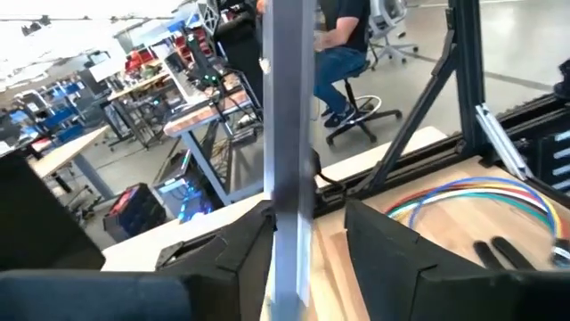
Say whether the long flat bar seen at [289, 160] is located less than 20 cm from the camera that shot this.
Yes.
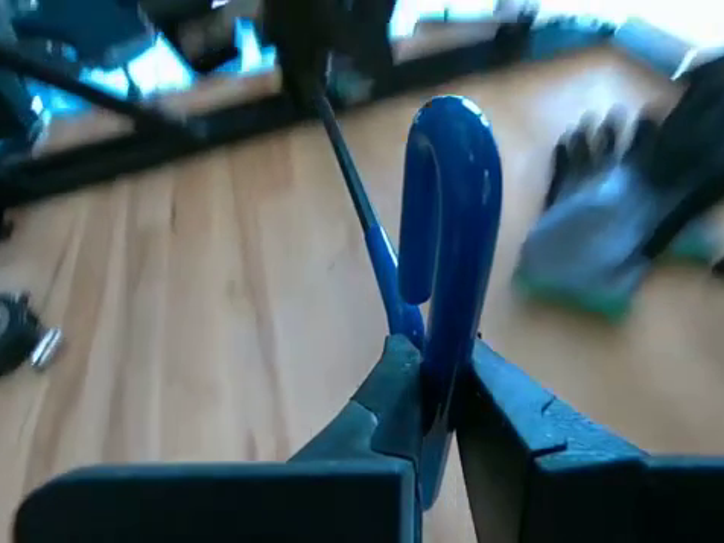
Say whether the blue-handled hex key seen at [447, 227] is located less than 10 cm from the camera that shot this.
Yes.
